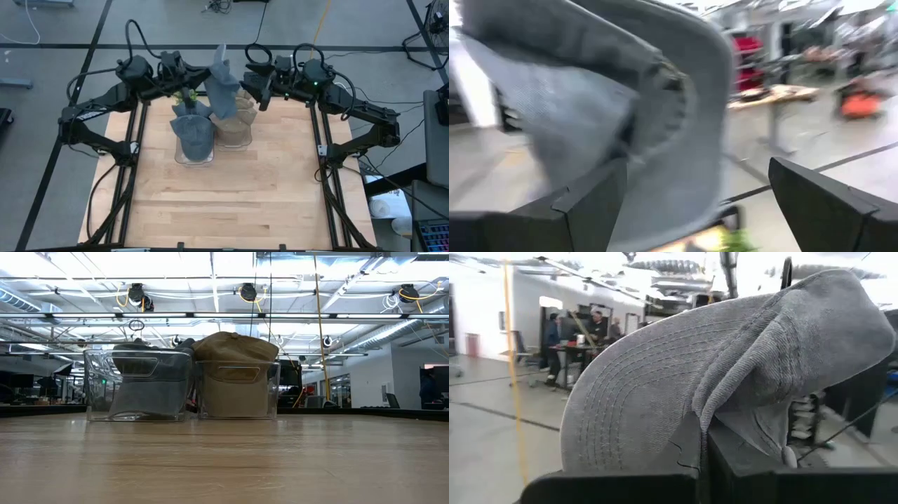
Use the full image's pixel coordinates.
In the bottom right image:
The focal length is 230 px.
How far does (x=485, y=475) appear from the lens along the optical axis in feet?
6.63

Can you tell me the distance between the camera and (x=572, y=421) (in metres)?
0.13

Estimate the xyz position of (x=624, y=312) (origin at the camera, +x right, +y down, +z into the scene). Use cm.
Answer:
(-123.8, -163.9, 546.8)

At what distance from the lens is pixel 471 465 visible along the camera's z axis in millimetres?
2108

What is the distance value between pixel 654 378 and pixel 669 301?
18.599 ft

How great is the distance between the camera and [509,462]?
2237mm

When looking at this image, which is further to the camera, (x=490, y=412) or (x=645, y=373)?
(x=490, y=412)

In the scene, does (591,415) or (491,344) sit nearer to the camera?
(591,415)

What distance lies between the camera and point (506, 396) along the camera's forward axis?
3.89 m

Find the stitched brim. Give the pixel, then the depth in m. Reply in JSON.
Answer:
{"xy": [624, 398], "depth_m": 0.124}

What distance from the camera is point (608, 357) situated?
12.8cm

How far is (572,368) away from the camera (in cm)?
480.6

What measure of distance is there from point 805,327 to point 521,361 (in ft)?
18.59

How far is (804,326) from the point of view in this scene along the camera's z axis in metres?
0.11

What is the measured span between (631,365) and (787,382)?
80 millimetres

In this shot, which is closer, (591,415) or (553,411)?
(591,415)

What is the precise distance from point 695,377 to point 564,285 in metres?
5.99

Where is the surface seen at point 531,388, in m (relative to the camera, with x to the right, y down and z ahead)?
(-2.833, 0.168, 4.459)
